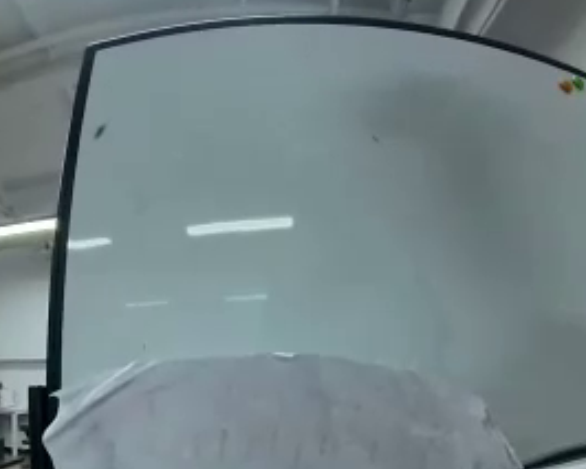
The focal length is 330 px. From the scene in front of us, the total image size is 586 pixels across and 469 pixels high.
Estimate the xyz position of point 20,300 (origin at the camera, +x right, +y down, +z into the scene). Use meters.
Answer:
(-3.383, 0.614, 3.268)

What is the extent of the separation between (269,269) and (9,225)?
3.958 metres

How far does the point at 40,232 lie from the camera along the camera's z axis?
10.735 ft

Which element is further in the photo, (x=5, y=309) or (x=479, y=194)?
(x=5, y=309)

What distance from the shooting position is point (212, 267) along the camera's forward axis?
380 mm

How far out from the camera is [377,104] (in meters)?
0.506

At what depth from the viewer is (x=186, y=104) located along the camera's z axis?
18.91 inches

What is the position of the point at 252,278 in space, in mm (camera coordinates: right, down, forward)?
(-46, 49, 379)

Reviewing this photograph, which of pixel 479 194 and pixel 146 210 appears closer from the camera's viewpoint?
pixel 146 210

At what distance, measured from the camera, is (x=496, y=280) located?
41.4 centimetres

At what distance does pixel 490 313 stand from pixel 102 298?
1.558ft

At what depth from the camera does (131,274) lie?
368 mm

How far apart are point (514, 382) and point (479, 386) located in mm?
54

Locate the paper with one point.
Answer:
(269, 439)

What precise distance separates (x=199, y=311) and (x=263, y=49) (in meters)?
0.426

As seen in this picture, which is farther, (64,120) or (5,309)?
(5,309)

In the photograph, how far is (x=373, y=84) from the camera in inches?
20.57

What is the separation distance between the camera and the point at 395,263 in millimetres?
405
